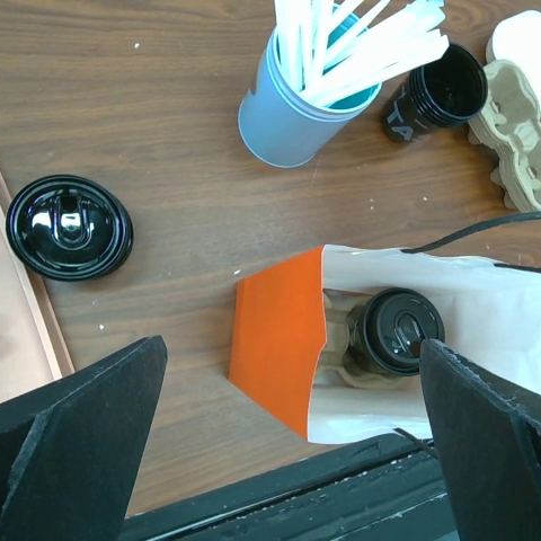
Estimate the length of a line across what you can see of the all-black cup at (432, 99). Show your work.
Physical size ≈ 13.3 cm
Endpoints: (385, 133), (481, 66)
Size in the image = √((481 − 385)² + (133 − 66)²) = 117 px
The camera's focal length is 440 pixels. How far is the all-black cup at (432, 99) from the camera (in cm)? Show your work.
Distance from the camera = focal length × physical size / size in the image = 440 × 13.3 / 117 = 50.0 cm
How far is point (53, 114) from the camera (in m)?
0.448
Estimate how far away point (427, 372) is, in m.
0.139
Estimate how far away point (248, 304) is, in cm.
42.6
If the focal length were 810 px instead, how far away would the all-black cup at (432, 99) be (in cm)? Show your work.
Distance from the camera = focal length × physical size / size in the image = 810 × 13.3 / 117 = 92.1 cm
